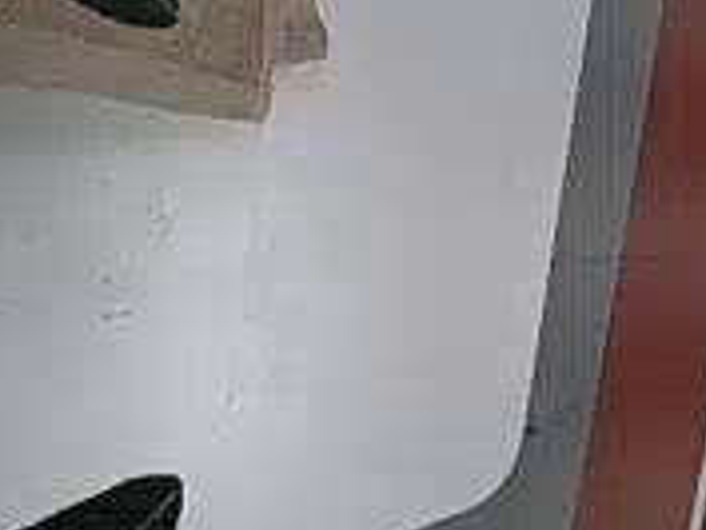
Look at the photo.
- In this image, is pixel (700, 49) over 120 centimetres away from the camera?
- yep
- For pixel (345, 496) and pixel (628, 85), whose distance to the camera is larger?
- pixel (628, 85)
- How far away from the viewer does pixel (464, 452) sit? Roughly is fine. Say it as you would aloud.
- forty-nine centimetres
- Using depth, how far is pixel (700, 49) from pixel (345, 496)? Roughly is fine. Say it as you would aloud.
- two hundred sixteen centimetres
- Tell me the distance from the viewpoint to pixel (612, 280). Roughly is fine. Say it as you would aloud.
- two hundred sixteen centimetres
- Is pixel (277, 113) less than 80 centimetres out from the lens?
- yep
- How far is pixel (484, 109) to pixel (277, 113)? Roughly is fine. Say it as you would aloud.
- thirteen centimetres
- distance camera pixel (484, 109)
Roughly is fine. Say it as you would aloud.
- forty-four centimetres
